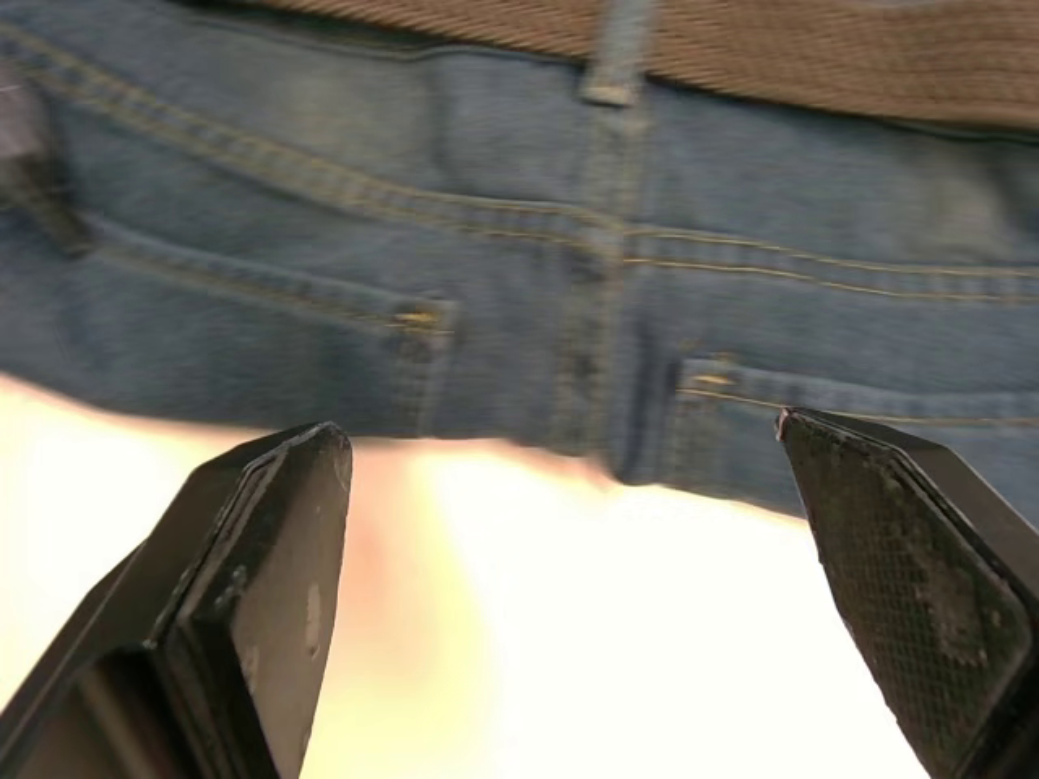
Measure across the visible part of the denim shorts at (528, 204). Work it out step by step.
True size ≈ 10.3 cm
Edges: (493, 438), (550, 59)
Apparent size = √((550 - 493)² + (438 - 59)²) = 383 px
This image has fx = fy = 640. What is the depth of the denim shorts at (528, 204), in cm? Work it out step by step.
Depth = focal length × true size / apparent size = 640 × 10.3 / 383 = 17.2 cm
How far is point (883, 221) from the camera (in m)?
0.173
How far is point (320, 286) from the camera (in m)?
0.170
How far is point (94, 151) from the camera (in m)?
0.169
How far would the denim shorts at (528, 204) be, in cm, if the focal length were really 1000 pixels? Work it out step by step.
Depth = focal length × true size / apparent size = 1000 × 10.3 / 383 = 26.9 cm
